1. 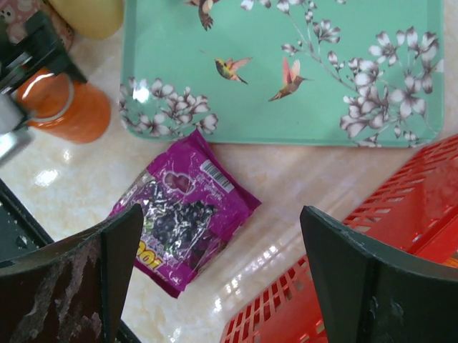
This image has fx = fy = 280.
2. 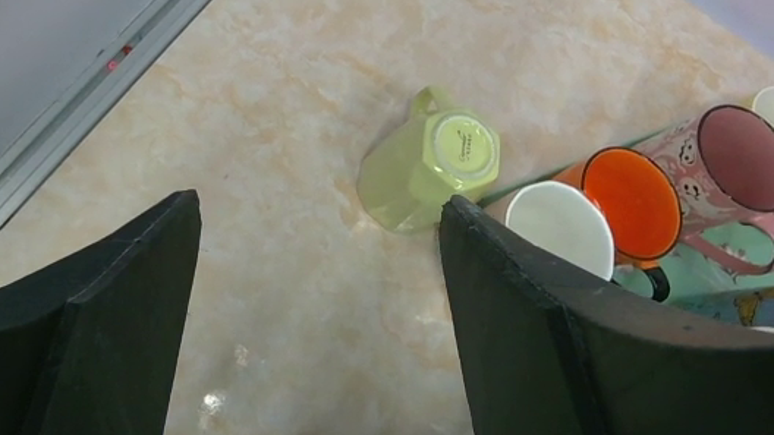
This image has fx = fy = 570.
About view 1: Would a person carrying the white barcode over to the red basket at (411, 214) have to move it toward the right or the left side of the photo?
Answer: Right.
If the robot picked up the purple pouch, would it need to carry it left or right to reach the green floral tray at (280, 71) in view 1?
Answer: Right.
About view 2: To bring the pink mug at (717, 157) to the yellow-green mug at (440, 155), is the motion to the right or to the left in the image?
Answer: Left.
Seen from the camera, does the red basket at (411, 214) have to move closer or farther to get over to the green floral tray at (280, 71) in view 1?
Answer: Farther.
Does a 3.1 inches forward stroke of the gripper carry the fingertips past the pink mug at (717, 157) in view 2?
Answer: Nope.
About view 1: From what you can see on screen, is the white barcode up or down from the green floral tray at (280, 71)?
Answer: Down.
